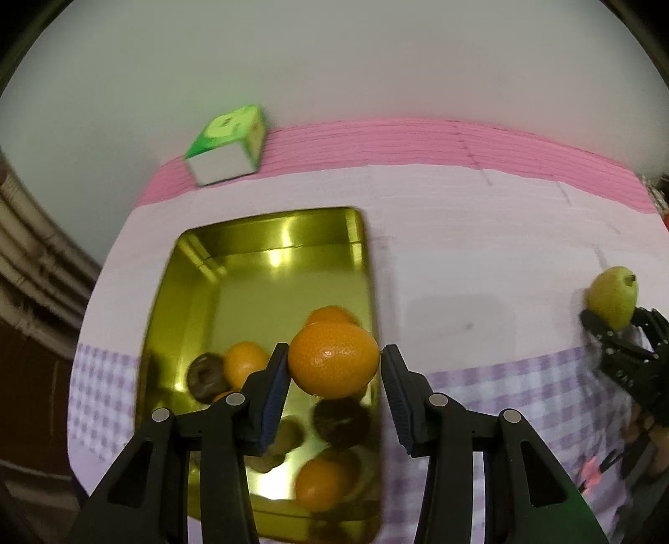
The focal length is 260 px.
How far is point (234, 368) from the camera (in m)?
0.15
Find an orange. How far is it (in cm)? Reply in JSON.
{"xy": [333, 358], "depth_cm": 9.8}
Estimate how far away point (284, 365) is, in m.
0.10
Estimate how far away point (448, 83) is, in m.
0.28
